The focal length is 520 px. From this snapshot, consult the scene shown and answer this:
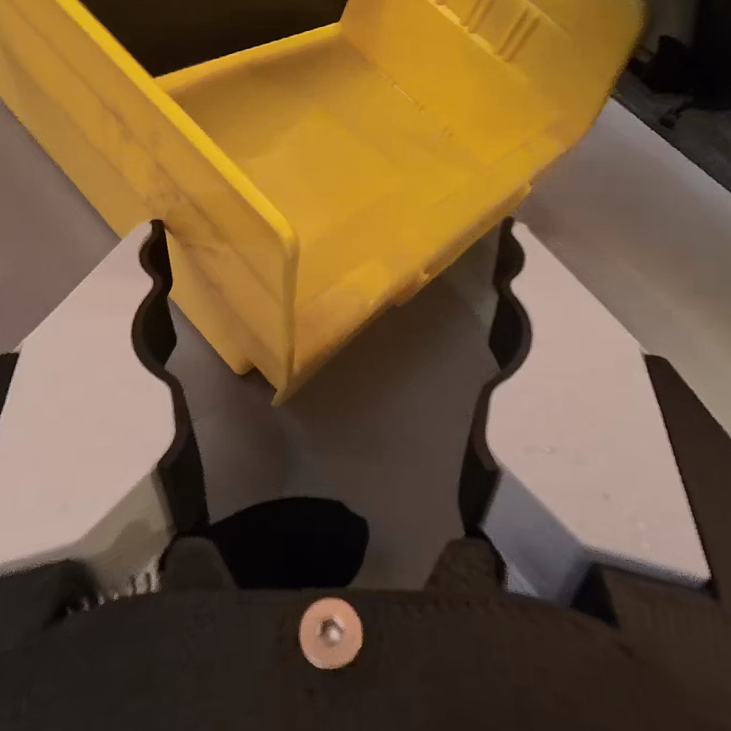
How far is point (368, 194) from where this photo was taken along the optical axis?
0.239 m

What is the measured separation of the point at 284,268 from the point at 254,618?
0.221ft

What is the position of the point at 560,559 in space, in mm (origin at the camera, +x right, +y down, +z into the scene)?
(23, 22, 69)

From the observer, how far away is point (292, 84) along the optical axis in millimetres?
249

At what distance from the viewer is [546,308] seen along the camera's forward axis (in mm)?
99

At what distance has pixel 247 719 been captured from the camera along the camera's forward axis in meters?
0.050

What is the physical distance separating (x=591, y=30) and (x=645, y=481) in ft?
0.735

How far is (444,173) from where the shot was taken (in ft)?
0.866

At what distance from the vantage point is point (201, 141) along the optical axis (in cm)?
9.7

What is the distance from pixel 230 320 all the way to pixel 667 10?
0.216m

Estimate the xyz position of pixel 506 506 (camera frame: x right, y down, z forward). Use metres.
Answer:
(0.018, 0.017, 0.073)

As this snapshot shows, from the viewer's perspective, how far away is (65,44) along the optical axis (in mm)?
108

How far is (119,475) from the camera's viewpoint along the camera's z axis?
70mm

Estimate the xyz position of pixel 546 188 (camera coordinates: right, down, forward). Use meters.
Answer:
(0.105, -0.106, 0.295)

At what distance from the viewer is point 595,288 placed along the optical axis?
275 mm

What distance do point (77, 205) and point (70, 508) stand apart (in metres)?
0.164
